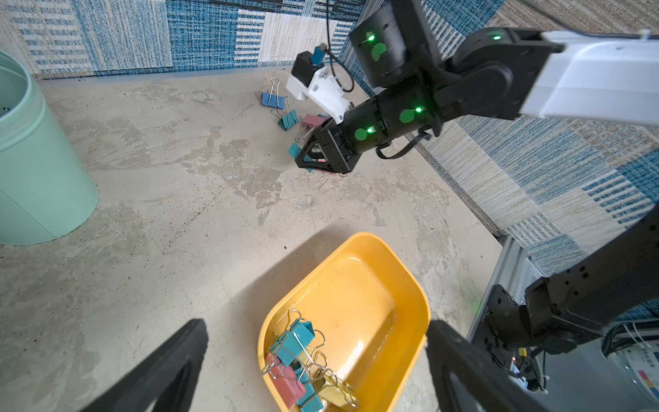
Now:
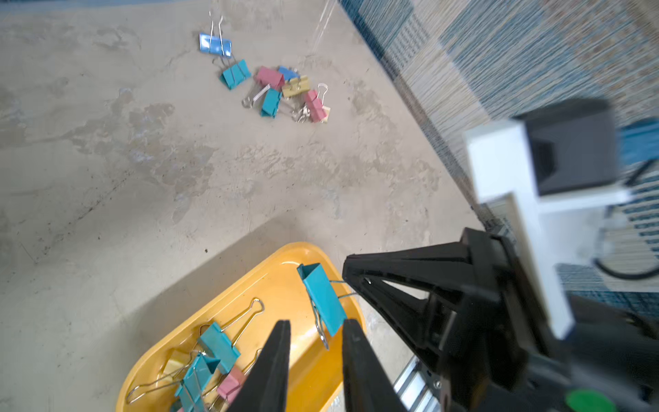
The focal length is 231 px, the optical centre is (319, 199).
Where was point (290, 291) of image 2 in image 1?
[354, 282]
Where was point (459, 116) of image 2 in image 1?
[456, 147]
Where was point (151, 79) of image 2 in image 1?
[231, 123]
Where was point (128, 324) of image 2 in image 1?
[234, 305]
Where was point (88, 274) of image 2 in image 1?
[201, 263]
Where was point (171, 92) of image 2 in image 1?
[246, 132]
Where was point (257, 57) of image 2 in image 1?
[302, 108]
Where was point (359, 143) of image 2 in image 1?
[383, 169]
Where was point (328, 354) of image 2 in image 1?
[397, 331]
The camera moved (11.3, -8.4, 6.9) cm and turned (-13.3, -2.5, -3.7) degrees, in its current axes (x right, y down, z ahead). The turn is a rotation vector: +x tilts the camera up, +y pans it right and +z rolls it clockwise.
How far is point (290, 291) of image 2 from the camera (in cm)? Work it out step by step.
Match in image 1: (354, 282)
Lens distortion: small
Corrected for the turn = (354, 282) rotated by (13.3, 2.5, 3.7) degrees = (359, 228)
Disparity in x = 359 − 290 = 69 px
Pixels from centre = 359 − 319 = 40 px
Depth = (focal length × move right − pixels from centre × move ahead) ÷ disparity = (231 × 11.3 − 40 × 6.9) ÷ 69 = (2610.3 − 276) ÷ 69 = 2334.3 ÷ 69 = 33.8 cm
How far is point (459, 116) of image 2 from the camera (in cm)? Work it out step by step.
Match in image 1: (456, 147)
Lens distortion: small
Corrected for the turn = (456, 147) rotated by (13.3, 2.5, 3.7) degrees = (487, 95)
Disparity in x = 487 − 459 = 28 px
Pixels from centre = 487 − 319 = 168 px
Depth = (focal length × move right − pixels from centre × move ahead) ÷ disparity = (231 × 11.3 − 168 × 6.9) ÷ 28 = (2610.3 − 1159.2) ÷ 28 = 1451.1 ÷ 28 = 51.8 cm
